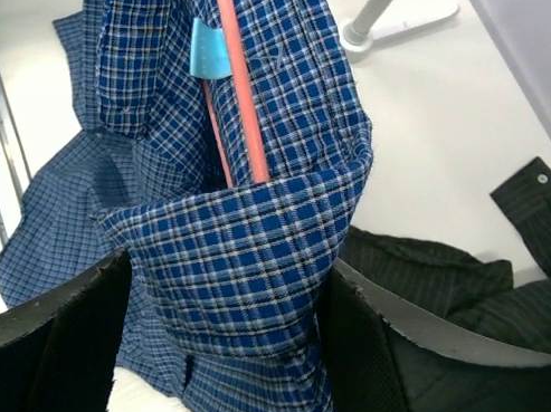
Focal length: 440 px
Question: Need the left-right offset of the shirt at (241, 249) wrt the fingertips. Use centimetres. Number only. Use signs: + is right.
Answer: 0.7

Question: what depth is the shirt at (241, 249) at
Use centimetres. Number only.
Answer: 12.2

